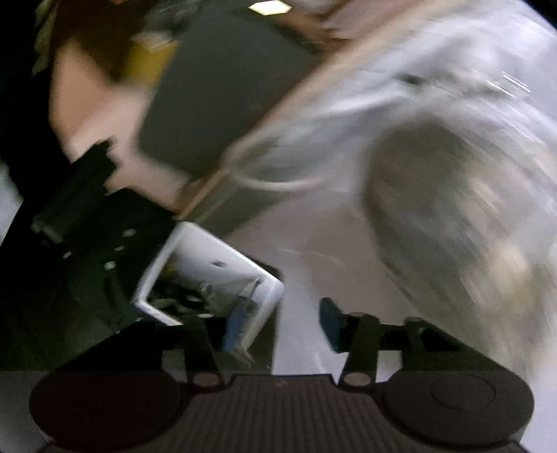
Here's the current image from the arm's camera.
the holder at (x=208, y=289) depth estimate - 28.5 cm
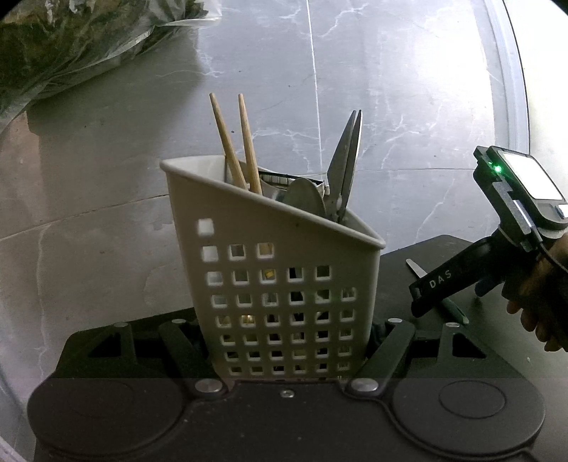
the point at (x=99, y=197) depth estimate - 23.4 cm
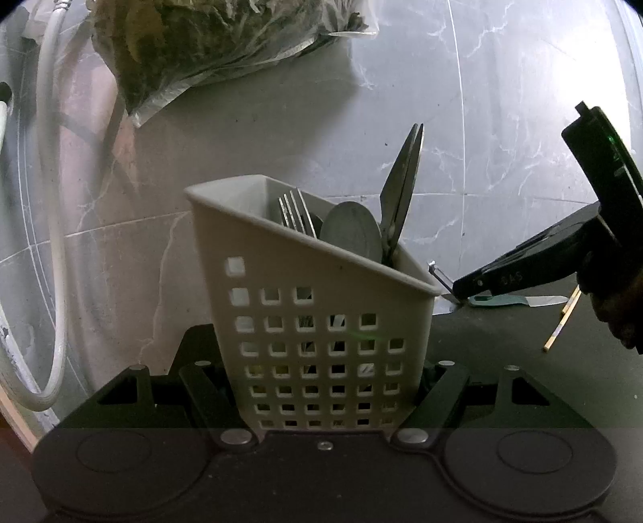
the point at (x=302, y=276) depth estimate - 8.6 cm
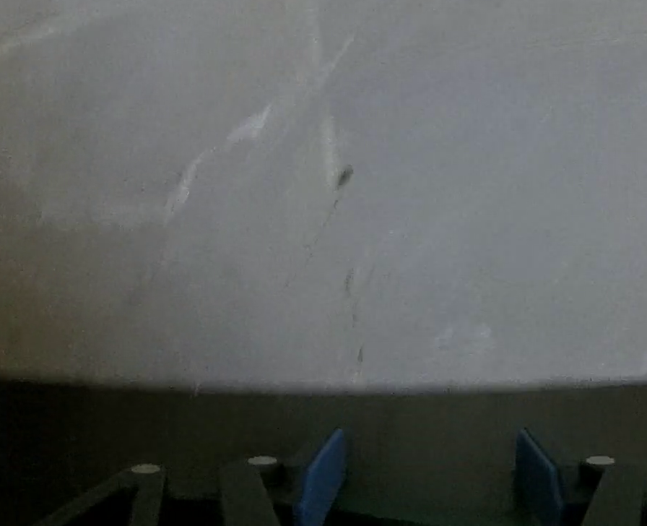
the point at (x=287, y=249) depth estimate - 15.7 cm
